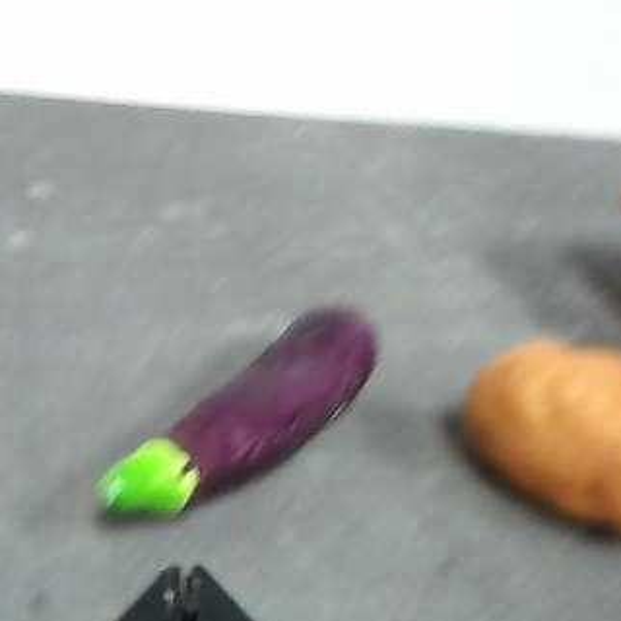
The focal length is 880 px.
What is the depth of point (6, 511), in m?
0.303
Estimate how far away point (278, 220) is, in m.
0.548
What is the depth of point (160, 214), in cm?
53.1
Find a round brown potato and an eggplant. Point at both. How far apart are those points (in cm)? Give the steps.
Round brown potato: at (588, 427), depth ~ 31.7 cm
Eggplant: at (249, 425), depth ~ 32.1 cm
Difference in the image plane ~ 12.1 cm
Depth difference = 32.1 - 31.7 = 0.4 cm
Total distance = sqrt(difference in the image plane**2 + depth difference**2) = sqrt(12.1**2 + 0.4**2) = 12.1 cm
